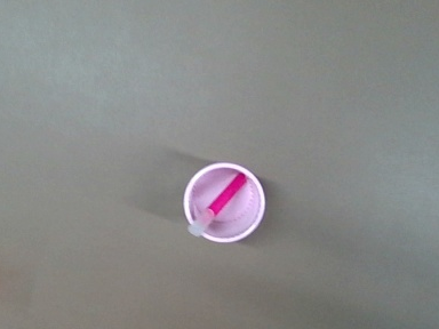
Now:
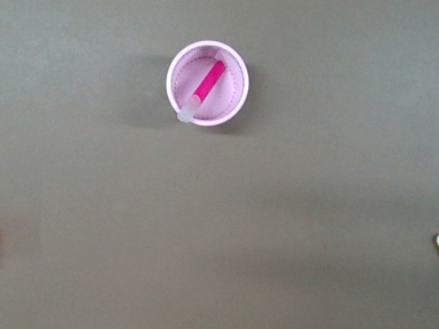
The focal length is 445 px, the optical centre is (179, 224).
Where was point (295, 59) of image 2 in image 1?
[314, 187]
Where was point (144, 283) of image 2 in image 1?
out of view
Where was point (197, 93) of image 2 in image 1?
[212, 207]
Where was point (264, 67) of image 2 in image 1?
[283, 188]
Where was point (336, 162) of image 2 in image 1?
[332, 291]
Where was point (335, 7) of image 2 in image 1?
[362, 148]
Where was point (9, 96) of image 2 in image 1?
[34, 156]
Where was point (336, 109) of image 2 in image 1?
[343, 241]
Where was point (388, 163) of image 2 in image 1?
[381, 304]
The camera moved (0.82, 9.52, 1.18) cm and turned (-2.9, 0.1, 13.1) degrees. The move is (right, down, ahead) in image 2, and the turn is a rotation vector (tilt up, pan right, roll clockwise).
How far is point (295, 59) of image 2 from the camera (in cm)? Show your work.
In image 1: (314, 187)
Lens distortion: small
With the camera's turn undone = (314, 187) rotated by (2.9, -0.1, -13.1) degrees = (300, 135)
Shift in y = 135 − 59 = 76 px
Pixels from centre = 135 − 224 = -89 px
Depth = (focal length × move down − pixels from centre × move ahead) / shift = (445 × 9.52 − (-89) × 1.18) / 76 = (4236.4 − (-105.02)) / 76 = 4341.42 / 76 = 57.1 cm
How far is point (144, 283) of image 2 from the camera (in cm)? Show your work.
In image 1: out of view, so can't triangulate
Depth by eye ≈ 64.8 cm
